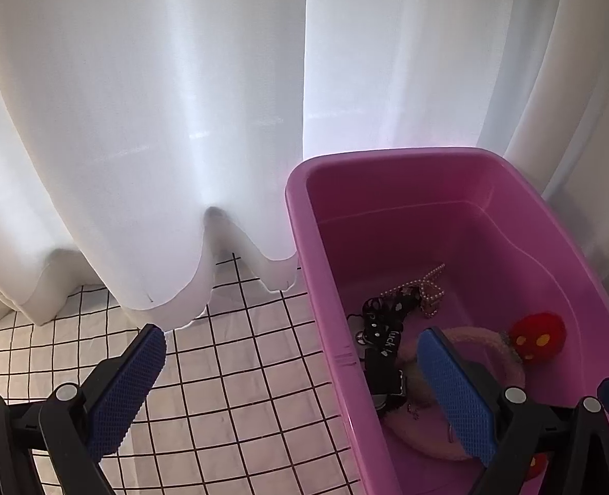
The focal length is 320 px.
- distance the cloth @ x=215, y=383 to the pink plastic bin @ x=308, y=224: 0.22 m.
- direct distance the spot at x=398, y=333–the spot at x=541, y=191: 0.26 m.
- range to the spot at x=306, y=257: 0.20 m.
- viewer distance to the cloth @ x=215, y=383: 0.32 m.
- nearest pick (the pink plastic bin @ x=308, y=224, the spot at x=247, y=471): The pink plastic bin @ x=308, y=224.
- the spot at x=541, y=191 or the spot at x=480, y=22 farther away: The spot at x=541, y=191.
